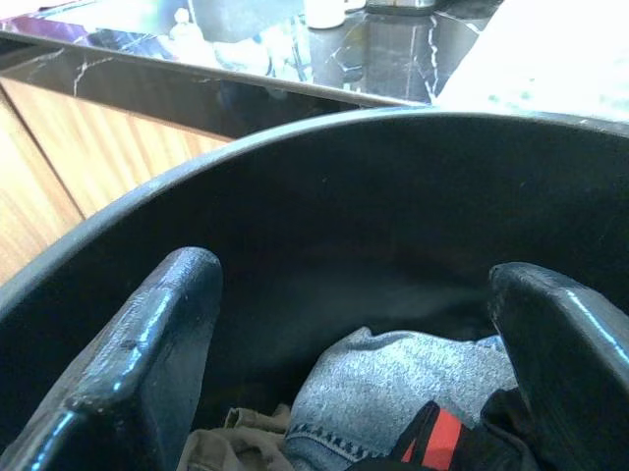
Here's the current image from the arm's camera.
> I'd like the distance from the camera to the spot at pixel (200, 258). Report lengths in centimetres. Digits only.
8.9
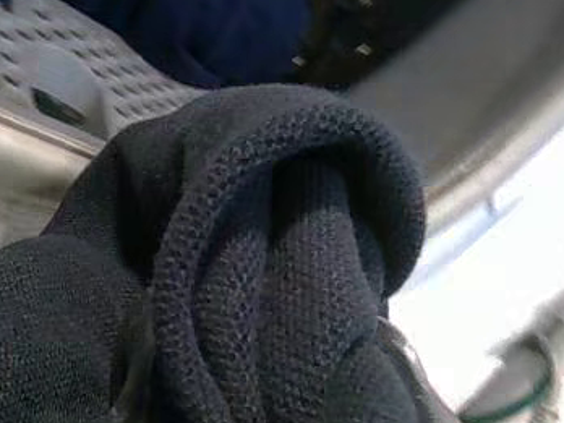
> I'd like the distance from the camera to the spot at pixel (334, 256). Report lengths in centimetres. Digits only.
6.4
